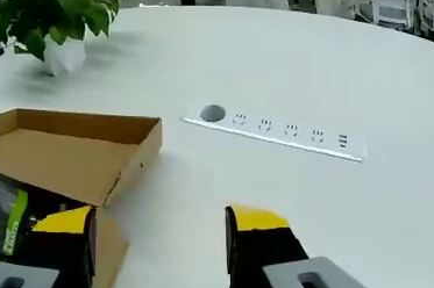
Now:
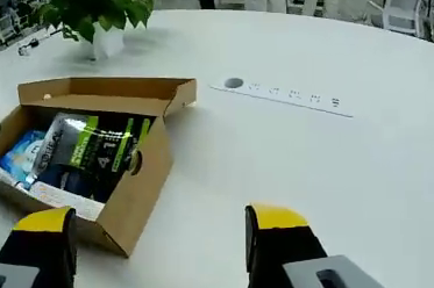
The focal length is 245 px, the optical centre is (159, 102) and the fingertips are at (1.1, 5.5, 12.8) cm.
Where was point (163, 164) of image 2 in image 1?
[118, 248]
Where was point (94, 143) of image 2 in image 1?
[27, 226]
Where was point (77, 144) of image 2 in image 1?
[8, 227]
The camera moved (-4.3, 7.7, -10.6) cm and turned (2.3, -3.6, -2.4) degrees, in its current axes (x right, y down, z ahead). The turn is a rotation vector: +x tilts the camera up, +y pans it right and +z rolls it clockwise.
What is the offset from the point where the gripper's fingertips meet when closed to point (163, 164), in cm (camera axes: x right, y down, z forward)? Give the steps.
Same point in image 1: (118, 248)
Lens distortion: too large to triangulate
Depth ≈ 30.9 cm
Right of the camera = (x - centre x) · depth / focal length = (163 - 159) · 30.9 / 245 = 0.5 cm
Down from the camera = (y - centre y) · depth / focal length = (164 - 102) · 30.9 / 245 = 7.8 cm
From the fingertips = (right, down, depth) - fingertips = (0.5, 7.8, 30.9) - (1.1, 5.5, 12.8) = (-0.6, 2.3, 18.1) cm
Would the fingertips close on that exact spot? no
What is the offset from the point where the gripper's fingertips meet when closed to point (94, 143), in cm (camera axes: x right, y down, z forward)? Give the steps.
Same point in image 1: (27, 226)
Lens distortion: too large to triangulate
Depth ≈ 29.7 cm
Right of the camera ≈ -8.1 cm
Down from the camera ≈ 5.1 cm
From the fingertips = (right, down, depth) - fingertips = (-8.1, 5.1, 29.7) - (1.1, 5.5, 12.8) = (-9.2, -0.4, 16.9) cm
Would the fingertips close on that exact spot? no
